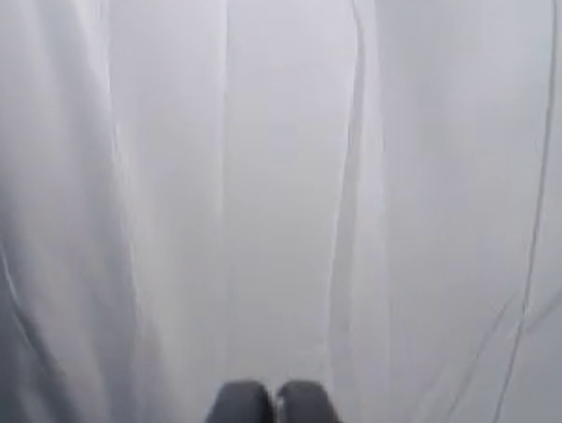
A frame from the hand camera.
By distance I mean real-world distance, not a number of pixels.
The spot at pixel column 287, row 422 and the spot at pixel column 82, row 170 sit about 30.2 in from each other.
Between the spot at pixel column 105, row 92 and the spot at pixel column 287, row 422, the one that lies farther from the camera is the spot at pixel column 105, row 92.
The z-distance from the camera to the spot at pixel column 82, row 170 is 33.4 in.
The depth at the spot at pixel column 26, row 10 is 33.1 in.
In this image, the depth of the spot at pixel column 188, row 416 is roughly 33.5 in.
